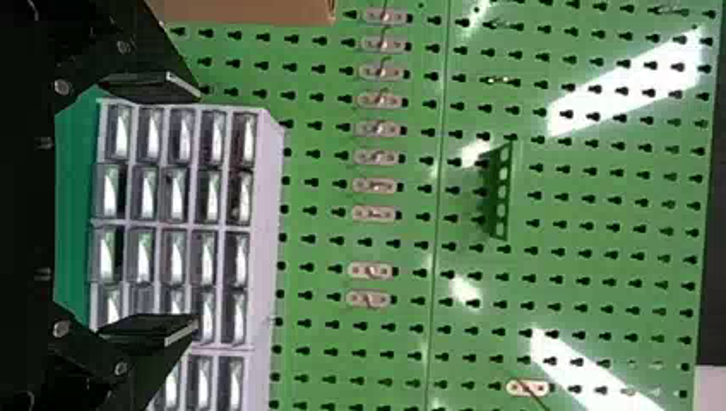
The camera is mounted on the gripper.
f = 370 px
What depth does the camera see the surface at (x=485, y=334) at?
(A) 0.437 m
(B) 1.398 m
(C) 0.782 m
C
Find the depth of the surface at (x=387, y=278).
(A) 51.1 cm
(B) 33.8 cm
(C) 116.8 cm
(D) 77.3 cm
D
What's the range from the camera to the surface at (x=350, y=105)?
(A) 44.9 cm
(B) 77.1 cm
B
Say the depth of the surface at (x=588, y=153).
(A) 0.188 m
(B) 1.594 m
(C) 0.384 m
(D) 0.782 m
D
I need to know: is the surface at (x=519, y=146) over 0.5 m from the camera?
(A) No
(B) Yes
B
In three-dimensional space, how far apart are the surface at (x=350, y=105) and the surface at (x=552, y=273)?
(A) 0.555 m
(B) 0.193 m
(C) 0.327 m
A
